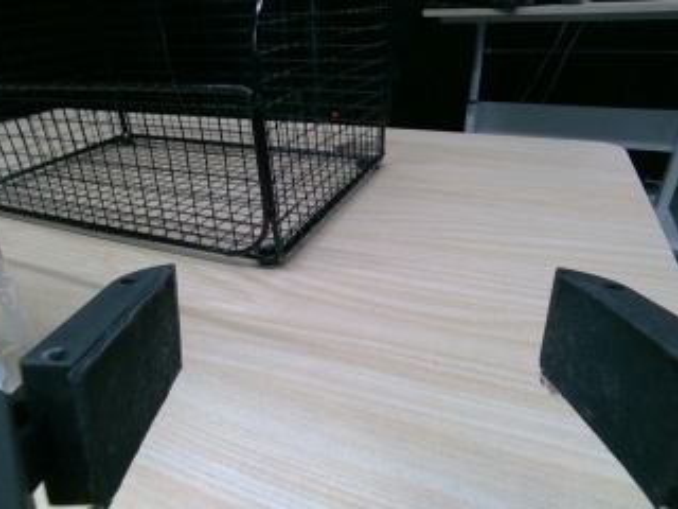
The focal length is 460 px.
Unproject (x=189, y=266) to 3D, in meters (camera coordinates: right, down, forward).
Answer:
(-0.093, 0.007, 0.282)

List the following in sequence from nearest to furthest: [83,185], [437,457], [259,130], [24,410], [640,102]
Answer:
[24,410]
[437,457]
[259,130]
[83,185]
[640,102]

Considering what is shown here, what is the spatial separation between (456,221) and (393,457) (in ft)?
0.654

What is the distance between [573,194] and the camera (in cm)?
36.4

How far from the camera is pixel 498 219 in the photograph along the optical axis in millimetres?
328

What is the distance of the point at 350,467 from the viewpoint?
16.0cm

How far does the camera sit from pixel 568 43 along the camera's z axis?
1.841 m

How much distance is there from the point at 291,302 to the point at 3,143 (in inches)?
21.25

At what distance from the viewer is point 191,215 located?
0.340 metres

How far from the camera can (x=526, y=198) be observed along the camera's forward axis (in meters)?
0.359

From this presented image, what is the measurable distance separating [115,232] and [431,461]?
25.3cm

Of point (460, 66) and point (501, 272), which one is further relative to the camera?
point (460, 66)

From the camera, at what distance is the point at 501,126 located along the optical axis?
1.924 m

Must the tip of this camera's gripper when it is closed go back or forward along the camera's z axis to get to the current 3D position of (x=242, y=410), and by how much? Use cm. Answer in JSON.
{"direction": "forward", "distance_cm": 7.0}

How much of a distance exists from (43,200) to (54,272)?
13.3 centimetres

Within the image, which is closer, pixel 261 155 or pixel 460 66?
pixel 261 155

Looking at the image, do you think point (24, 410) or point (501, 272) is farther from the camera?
point (501, 272)

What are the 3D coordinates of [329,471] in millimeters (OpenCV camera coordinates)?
(-3, 75, 159)

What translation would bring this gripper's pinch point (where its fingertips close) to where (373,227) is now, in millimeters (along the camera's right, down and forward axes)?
(21, -25, 210)

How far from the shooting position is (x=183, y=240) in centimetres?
29.2

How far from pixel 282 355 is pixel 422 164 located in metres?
0.279

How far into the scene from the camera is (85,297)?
0.254 metres

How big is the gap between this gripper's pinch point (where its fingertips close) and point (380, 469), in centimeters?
8.3

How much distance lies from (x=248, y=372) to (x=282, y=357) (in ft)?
0.056

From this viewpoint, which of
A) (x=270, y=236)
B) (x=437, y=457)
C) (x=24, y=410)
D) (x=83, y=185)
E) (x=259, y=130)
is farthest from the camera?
(x=83, y=185)

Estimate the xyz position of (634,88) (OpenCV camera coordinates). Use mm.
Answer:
(1155, -652, 1855)

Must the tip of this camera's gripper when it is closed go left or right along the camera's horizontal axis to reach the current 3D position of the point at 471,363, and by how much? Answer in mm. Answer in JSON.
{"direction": "right", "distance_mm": 55}
